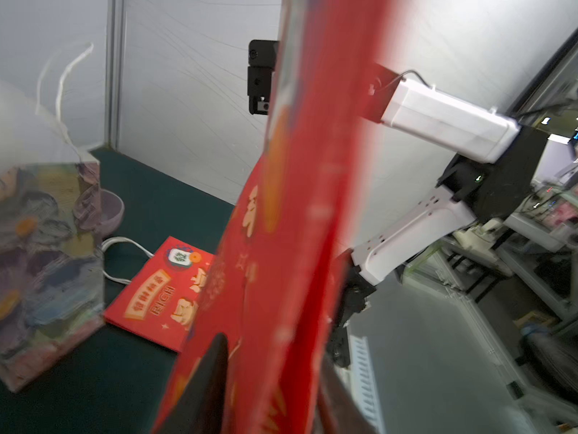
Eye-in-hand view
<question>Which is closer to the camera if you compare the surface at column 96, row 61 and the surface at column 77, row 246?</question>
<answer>the surface at column 77, row 246</answer>
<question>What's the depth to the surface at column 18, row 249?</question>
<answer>19.4 centimetres</answer>
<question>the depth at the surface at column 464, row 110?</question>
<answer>34.1 centimetres</answer>
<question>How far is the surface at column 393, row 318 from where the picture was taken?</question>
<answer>65.3 centimetres</answer>
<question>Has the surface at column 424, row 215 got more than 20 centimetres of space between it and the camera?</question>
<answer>yes</answer>
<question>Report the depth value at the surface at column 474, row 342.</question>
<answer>71.9 centimetres</answer>
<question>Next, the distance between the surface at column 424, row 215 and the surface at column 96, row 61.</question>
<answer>85.4 centimetres</answer>
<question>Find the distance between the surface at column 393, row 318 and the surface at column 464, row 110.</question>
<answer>48.7 centimetres</answer>
